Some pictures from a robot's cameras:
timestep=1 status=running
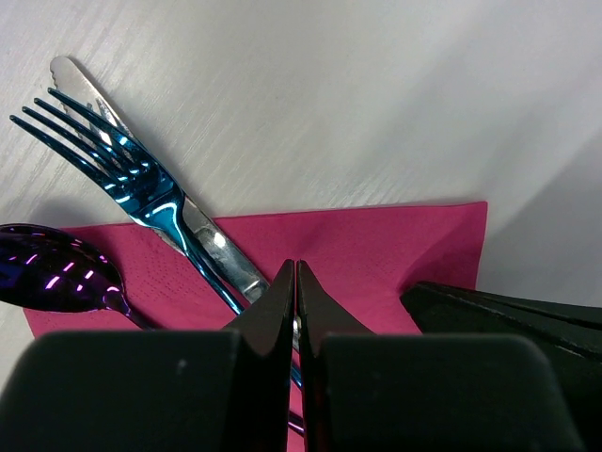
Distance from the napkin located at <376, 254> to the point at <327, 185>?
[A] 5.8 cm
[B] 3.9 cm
[B]
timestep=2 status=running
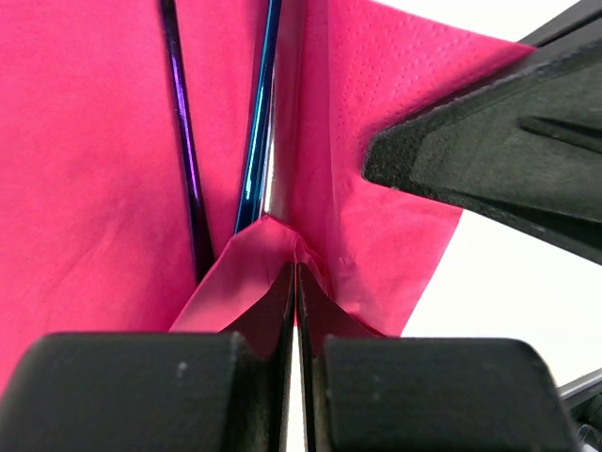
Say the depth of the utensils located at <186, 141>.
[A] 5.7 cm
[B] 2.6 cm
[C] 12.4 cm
[C]
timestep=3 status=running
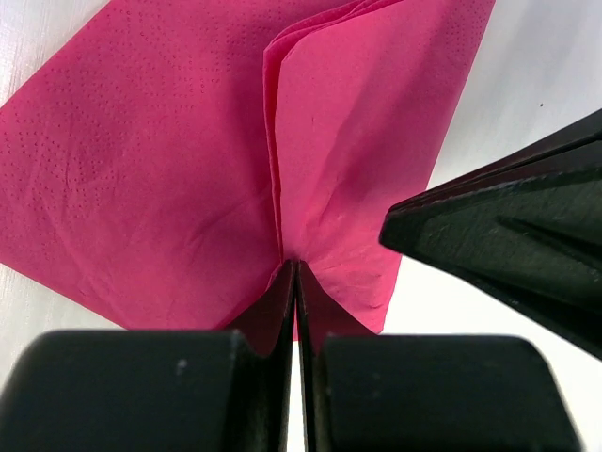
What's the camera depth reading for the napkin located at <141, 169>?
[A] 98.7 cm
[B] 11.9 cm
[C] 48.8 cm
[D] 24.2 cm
[B]
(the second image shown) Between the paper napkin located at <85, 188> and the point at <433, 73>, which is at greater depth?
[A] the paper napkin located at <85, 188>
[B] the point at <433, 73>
[A]
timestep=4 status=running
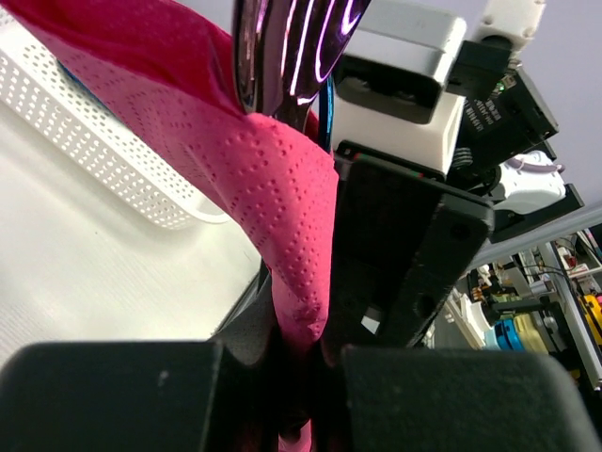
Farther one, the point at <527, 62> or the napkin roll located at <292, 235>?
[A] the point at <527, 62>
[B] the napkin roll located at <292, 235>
[A]
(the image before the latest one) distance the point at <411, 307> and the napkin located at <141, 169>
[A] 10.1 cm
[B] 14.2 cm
[B]
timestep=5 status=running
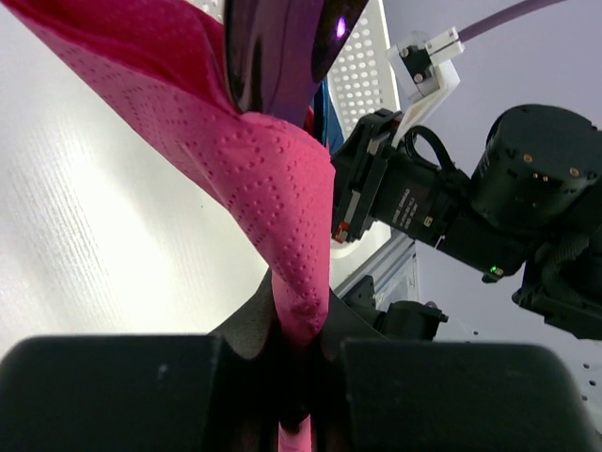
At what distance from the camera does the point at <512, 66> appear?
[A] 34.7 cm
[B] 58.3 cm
[B]
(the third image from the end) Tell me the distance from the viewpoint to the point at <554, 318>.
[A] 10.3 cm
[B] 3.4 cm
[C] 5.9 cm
[A]
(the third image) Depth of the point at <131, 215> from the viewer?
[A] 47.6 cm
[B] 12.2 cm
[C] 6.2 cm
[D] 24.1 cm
[B]
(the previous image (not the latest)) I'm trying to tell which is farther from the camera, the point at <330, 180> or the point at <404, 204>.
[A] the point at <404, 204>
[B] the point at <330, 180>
[A]
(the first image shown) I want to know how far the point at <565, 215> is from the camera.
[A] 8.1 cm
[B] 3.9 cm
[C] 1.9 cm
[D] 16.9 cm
[D]
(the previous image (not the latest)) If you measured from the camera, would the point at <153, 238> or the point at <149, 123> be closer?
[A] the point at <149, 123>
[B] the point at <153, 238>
[A]
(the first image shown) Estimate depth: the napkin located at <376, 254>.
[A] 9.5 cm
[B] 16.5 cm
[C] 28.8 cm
[B]
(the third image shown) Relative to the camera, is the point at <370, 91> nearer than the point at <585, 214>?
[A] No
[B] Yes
[A]
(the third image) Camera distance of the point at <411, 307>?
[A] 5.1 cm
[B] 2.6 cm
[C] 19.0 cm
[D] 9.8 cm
[C]
